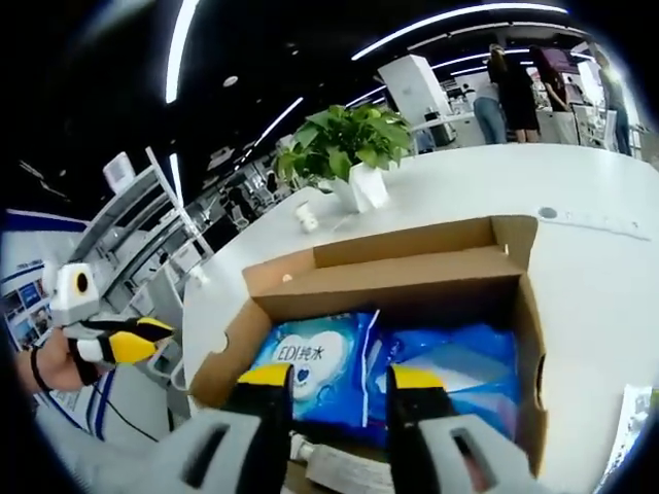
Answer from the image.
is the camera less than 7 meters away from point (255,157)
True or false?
true
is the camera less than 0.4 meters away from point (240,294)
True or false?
false
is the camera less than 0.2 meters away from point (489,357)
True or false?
true
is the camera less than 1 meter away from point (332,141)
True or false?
true
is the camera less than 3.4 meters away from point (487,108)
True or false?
true
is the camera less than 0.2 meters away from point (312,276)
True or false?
false
